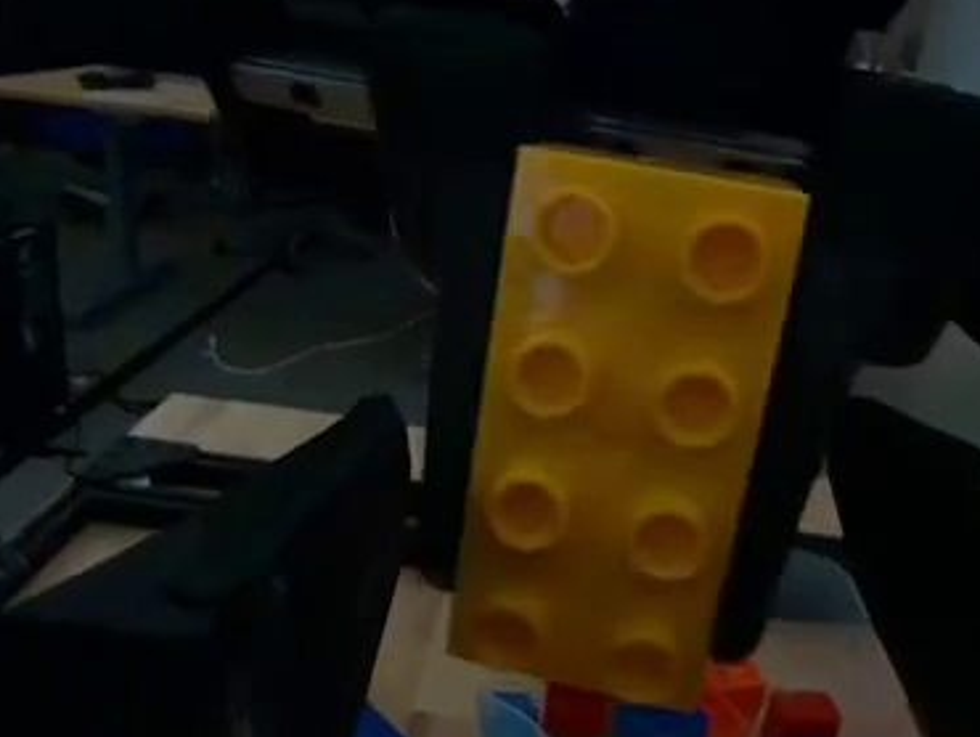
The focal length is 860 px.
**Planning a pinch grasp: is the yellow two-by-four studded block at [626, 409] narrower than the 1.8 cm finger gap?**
no

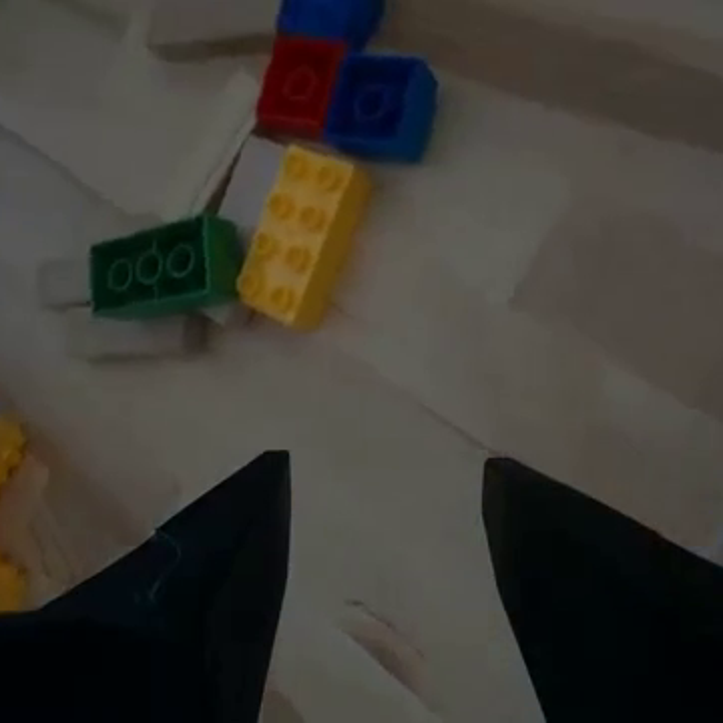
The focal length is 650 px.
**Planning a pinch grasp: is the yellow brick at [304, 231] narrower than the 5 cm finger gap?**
yes

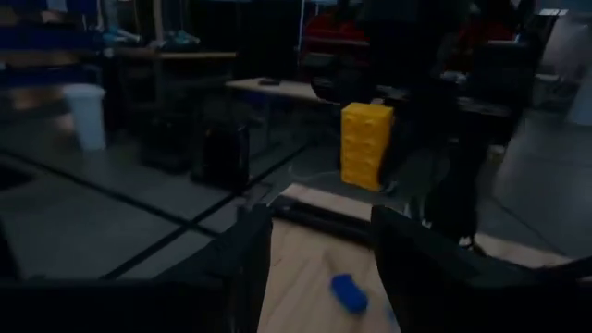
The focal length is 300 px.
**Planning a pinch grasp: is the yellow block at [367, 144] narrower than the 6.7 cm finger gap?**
yes

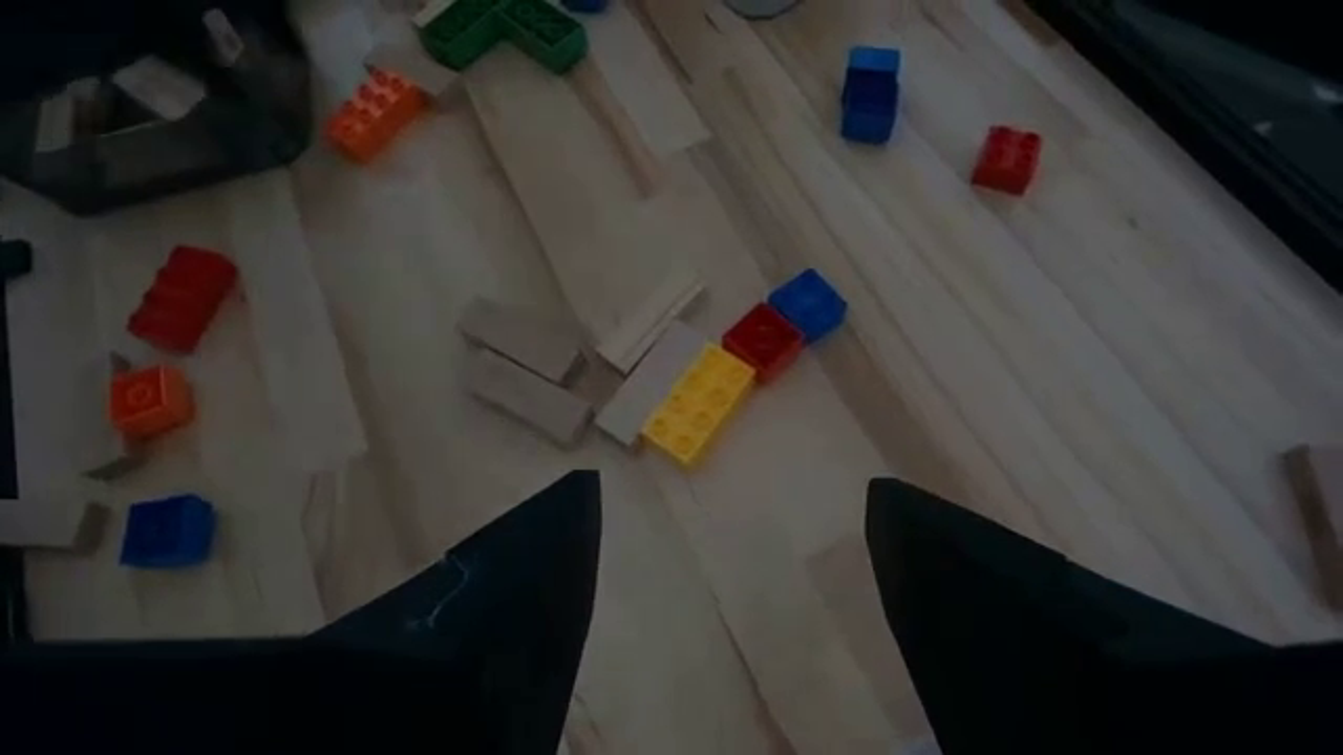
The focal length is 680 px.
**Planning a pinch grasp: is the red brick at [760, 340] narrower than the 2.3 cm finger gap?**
no

